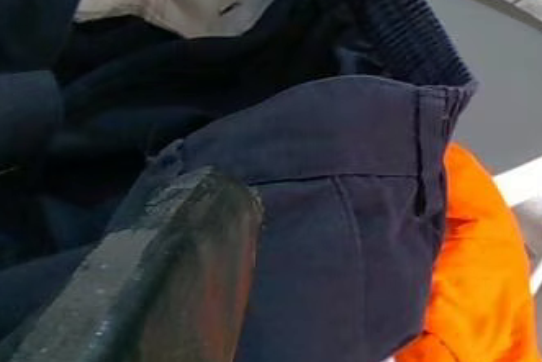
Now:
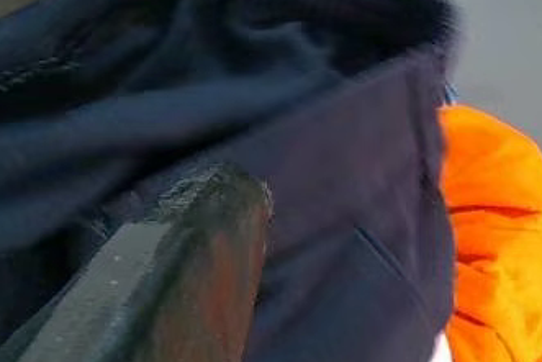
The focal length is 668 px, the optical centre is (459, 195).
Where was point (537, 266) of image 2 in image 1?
[479, 272]
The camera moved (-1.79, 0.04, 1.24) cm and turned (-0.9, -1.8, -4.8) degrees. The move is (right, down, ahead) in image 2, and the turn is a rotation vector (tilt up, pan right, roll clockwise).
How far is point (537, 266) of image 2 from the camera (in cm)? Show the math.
Match in image 1: (479, 272)
Lens distortion: small
Without the rotation = (479, 272) rotated by (0.9, 1.8, 4.8) degrees = (494, 264)
Disparity in x = 494 − 537 = -43 px
Pixels from centre = 494 − 459 = 35 px
Depth = (focal length × move right − pixels from centre × move ahead) ÷ disparity = (668 × (-1.79) − 35 × 1.24) ÷ (-43) = (-1195.72 − 43.4) ÷ (-43) = -1239.12 ÷ (-43) = 28.8 cm
